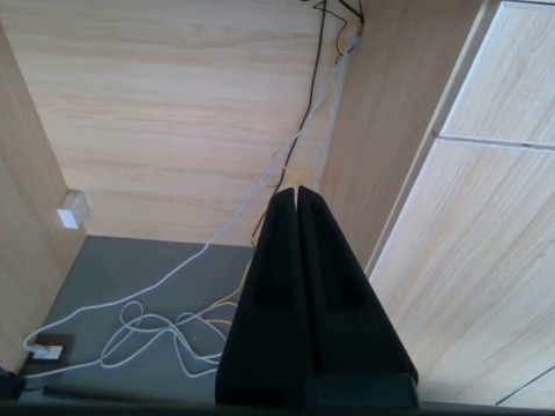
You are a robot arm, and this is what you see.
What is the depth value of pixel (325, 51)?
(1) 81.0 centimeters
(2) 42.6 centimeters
1

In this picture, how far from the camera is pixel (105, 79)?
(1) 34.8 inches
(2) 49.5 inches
1

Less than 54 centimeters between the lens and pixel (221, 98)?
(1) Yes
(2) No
2

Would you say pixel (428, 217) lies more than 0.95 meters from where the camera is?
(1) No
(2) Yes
1

